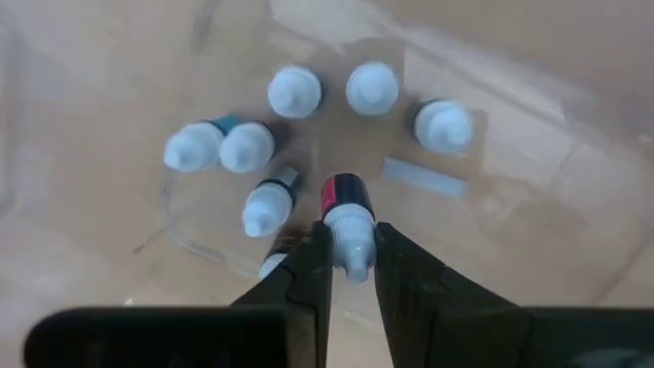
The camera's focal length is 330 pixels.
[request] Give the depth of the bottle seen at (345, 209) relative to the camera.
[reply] Somewhere near 10.7 centimeters.
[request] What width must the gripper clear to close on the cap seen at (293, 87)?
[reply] That'd be about 1.9 centimeters.
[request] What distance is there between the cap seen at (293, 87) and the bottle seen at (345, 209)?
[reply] I'd say 4.4 centimeters.
